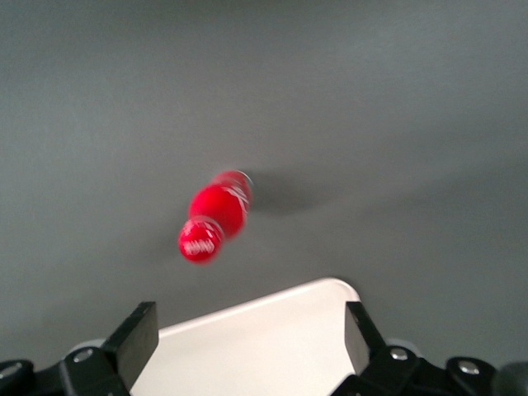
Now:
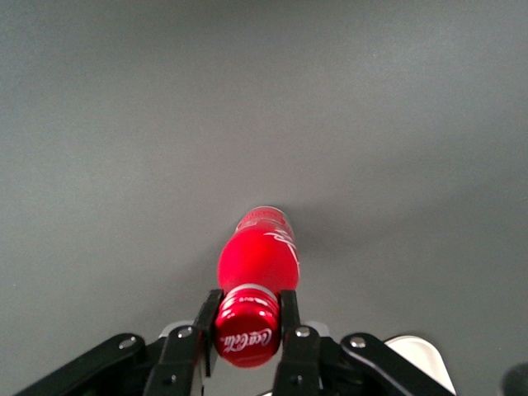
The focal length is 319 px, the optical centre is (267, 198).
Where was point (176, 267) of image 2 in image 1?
[156, 212]
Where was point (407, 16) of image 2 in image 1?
[354, 17]
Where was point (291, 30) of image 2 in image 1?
[255, 24]
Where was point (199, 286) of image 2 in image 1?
[173, 228]
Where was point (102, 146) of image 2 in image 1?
[100, 112]
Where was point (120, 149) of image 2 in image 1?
[114, 116]
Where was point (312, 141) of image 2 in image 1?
[267, 119]
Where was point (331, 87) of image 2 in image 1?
[285, 75]
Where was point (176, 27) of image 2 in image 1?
[160, 17]
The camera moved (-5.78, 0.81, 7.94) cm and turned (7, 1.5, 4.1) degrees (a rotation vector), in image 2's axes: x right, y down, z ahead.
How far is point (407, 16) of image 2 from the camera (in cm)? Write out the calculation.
In image 1: (354, 17)
Lens distortion: small
Corrected for the turn = (354, 17) rotated by (-7, -1.5, -4.1) degrees = (329, 61)
Disparity in x = 329 - 407 = -78 px
Pixels from centre = 329 - 267 = 62 px
Depth = (focal length · move right - pixels from centre · move ahead) / disparity = (319 · (-5.78) - 62 · 7.94) / (-78) = (-1843.82 - 492.28) / (-78) = -2336.1 / (-78) = 29.9 cm
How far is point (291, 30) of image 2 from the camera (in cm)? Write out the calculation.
In image 1: (255, 24)
Lens distortion: small
Corrected for the turn = (255, 24) rotated by (-7, -1.5, -4.1) degrees = (237, 73)
Disparity in x = 237 - 291 = -54 px
Pixels from centre = 237 - 267 = -30 px
Depth = (focal length · move right - pixels from centre · move ahead) / disparity = (319 · (-5.78) - (-30) · 7.94) / (-54) = (-1843.82 - (-238.2)) / (-54) = -1605.62 / (-54) = 29.7 cm
